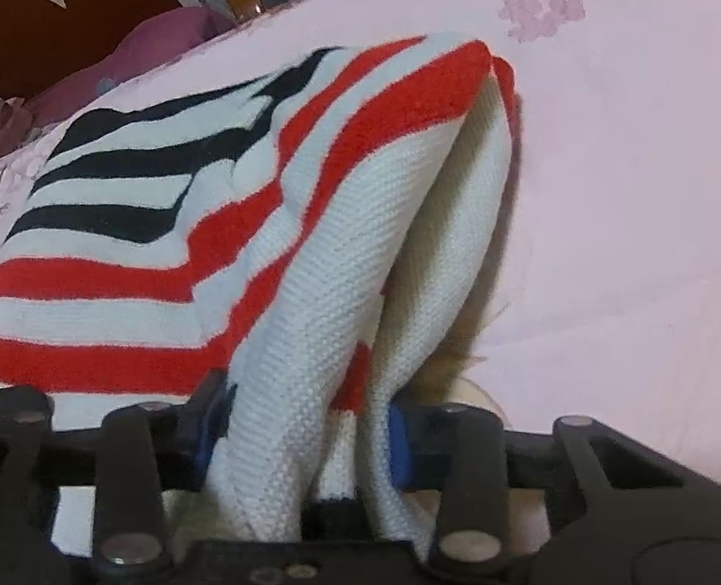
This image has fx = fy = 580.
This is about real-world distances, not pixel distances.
Prompt: Distance, pixel (188, 26) to pixel (399, 13)? Tell me briefly.
Response: Approximately 136.9 centimeters.

Prompt: please estimate depth for pixel (399, 13)
Tell me briefly.
Response: Close to 28.2 centimeters.

Prompt: Do you think pixel (202, 160) or pixel (188, 26) is closer to the camera? Answer in a sentence.
Response: The closer one is pixel (202, 160).

Prompt: Determine the additional camera distance of pixel (71, 76) over pixel (709, 34). Answer in a sentence.
Response: Depth difference is 140.2 centimeters.

Prompt: depth check: pixel (546, 115) beyond pixel (414, 69)? (yes/no)
Response: Yes

